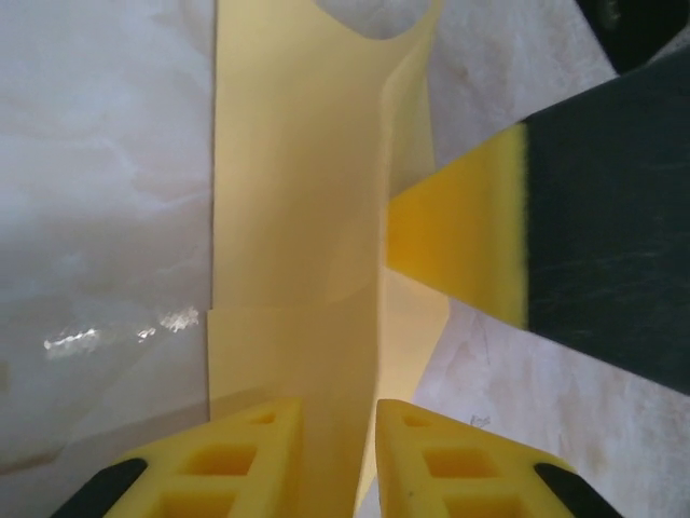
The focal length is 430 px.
Quick one: fingertip distance to the curled sheet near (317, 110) in inches?
3.5
